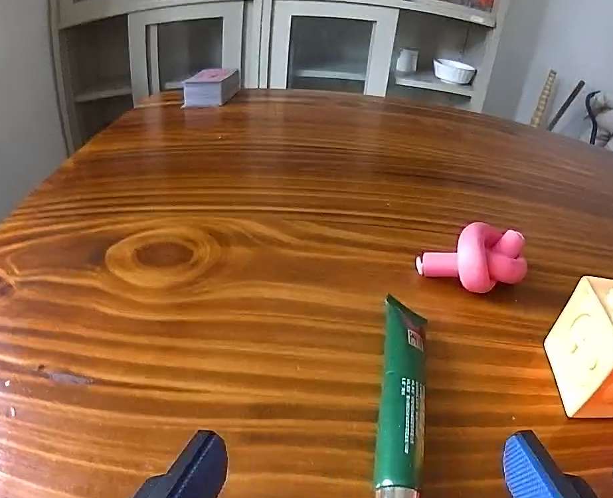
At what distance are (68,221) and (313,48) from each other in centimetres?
129.6

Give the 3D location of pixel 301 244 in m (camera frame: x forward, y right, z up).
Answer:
(0.258, -0.003, 0.003)

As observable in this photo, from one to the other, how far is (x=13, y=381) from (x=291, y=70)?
4.606 feet

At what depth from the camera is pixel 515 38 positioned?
4.664ft

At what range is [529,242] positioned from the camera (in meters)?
0.28

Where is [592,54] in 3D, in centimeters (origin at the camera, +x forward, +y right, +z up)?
(139.7, 124.9, 98.2)

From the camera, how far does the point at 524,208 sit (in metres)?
0.32

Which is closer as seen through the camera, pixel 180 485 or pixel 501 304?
pixel 180 485

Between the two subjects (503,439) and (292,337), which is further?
(292,337)

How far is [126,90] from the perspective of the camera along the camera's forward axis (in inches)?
54.16

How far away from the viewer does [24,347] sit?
0.600 ft

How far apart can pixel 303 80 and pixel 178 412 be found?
142.3cm

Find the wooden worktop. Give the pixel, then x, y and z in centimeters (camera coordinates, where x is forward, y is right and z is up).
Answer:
(224, 227), at (27.2, -5.5, 1.5)

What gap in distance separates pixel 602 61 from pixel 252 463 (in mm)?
2120

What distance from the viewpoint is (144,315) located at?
0.672 ft

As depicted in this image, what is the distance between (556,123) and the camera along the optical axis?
5.201 ft

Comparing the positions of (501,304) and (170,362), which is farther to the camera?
(501,304)

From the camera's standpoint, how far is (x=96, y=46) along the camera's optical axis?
137.3 centimetres
